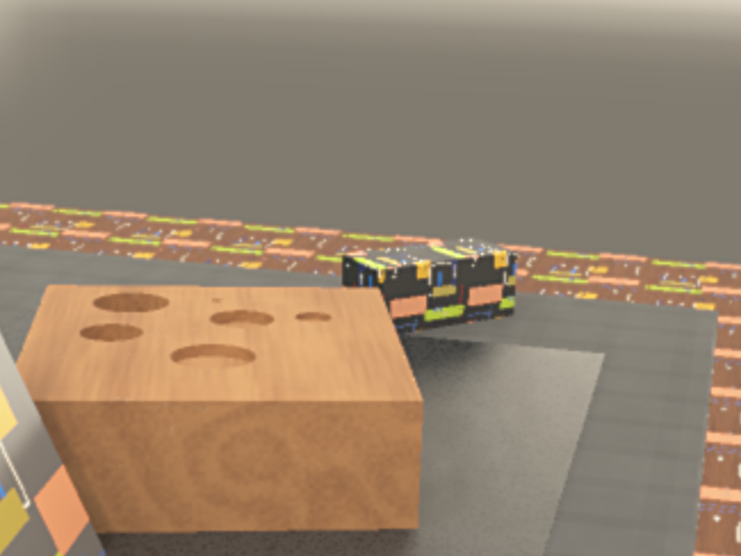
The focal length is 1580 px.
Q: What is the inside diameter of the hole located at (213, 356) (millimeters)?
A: 35 mm
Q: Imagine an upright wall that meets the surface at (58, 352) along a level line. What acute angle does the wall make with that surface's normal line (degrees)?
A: 0 deg
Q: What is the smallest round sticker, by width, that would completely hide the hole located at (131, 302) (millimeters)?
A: 35 mm
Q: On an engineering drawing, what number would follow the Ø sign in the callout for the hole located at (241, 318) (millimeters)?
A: 29 mm
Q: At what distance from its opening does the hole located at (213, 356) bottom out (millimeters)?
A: 5 mm
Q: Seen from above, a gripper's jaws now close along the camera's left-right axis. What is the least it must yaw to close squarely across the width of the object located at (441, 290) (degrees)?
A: 54 deg
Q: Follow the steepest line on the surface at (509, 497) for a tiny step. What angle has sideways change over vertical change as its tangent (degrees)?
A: 90 deg
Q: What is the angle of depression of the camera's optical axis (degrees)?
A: 14 deg
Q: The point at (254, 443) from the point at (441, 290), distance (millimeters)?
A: 307 mm
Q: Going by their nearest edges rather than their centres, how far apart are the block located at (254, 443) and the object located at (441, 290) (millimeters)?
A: 97 mm
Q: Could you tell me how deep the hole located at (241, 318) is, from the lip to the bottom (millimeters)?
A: 6 mm
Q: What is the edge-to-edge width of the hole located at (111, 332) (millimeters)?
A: 27 mm
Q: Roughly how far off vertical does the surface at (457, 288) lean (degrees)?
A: 0 deg
